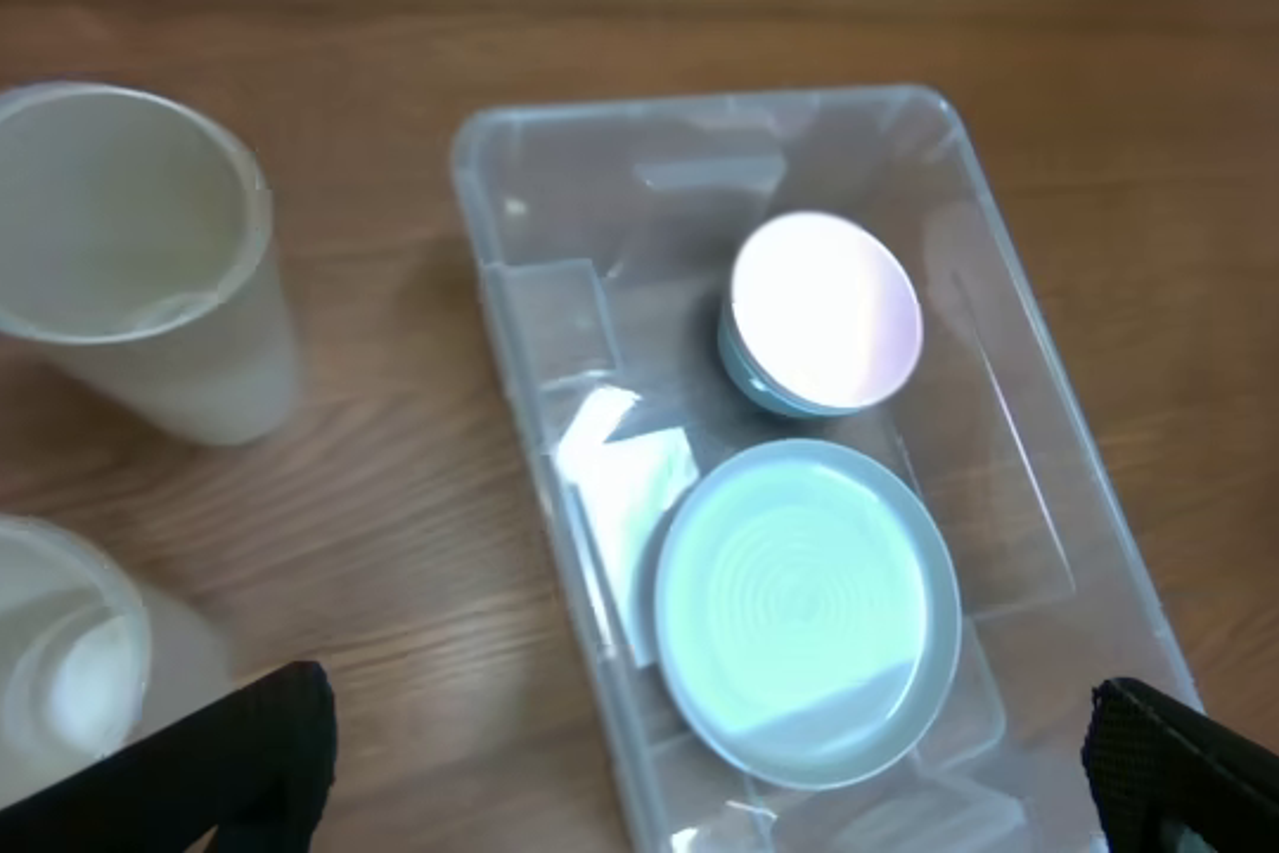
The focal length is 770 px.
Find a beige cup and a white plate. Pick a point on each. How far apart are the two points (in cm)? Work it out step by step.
Beige cup: pixel (112, 212), depth: about 28.8 cm
White plate: pixel (808, 614), depth: about 44.3 cm
Difference across the image: about 34.0 cm
Depth difference = 44.3 - 28.8 = 15.5 cm
Straight-line distance = sqrt(difference across the image^2 + depth difference^2) = sqrt(34.0^2 + 15.5^2) = 37.4 cm
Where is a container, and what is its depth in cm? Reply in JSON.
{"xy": [619, 193], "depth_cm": 40.0}
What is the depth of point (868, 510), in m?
0.469
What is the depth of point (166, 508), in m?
0.370
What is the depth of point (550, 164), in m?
0.362
